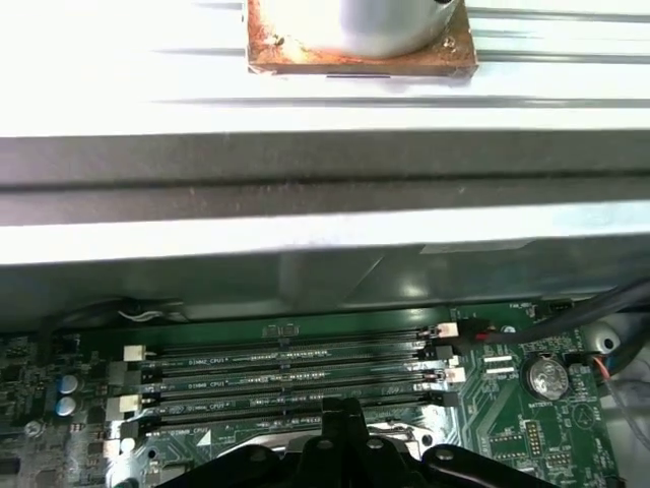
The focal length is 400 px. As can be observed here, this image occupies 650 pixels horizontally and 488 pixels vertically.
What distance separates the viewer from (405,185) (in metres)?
0.061

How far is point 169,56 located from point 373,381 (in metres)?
0.239

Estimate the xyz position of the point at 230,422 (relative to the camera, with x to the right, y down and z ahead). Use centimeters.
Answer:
(-4.4, 8.0, 18.4)

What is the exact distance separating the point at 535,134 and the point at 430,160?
0.019m

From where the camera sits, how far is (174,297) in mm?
166

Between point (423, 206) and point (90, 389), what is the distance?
18.6 centimetres

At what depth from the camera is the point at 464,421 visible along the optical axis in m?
0.196

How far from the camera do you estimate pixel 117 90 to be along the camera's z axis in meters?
0.251

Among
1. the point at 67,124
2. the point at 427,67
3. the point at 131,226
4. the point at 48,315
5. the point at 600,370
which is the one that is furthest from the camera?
the point at 427,67

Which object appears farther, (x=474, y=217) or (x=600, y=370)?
(x=600, y=370)

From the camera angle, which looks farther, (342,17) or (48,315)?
(342,17)

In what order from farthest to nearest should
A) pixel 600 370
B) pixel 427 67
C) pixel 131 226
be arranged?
1. pixel 427 67
2. pixel 600 370
3. pixel 131 226

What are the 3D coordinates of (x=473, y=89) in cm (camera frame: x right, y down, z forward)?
(10.4, -11.2, 28.1)

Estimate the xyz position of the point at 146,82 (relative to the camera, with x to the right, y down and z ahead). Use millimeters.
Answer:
(-115, -106, 255)

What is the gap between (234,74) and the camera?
0.264 m

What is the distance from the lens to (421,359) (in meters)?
0.198

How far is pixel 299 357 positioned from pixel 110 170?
0.154 metres

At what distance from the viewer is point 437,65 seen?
0.271 meters

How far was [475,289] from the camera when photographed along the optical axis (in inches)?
6.97

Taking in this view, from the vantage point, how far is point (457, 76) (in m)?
0.282

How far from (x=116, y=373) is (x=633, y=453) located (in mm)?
259

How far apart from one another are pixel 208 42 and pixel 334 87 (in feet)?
0.298

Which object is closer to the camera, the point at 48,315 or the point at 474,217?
the point at 474,217
